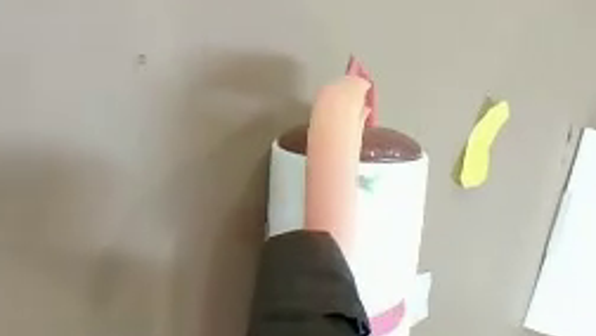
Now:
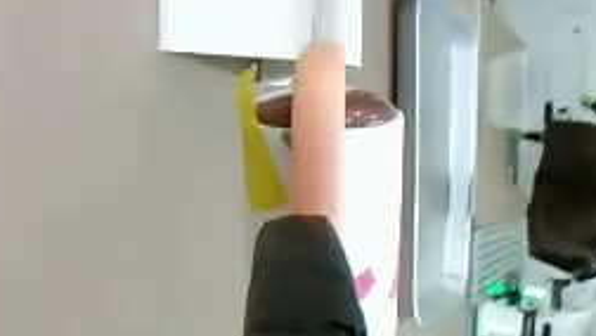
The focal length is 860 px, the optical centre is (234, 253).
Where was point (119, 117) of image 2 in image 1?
out of view
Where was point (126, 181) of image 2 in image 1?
out of view
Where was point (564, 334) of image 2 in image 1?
out of view
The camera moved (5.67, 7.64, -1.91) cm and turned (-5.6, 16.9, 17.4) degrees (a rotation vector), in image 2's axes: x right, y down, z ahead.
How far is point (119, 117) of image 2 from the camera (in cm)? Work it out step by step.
In image 1: out of view, so can't triangulate
Depth by eye ≈ 41.6 cm
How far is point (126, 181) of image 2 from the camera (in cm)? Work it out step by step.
In image 1: out of view, so can't triangulate
Depth by eye ≈ 42.5 cm
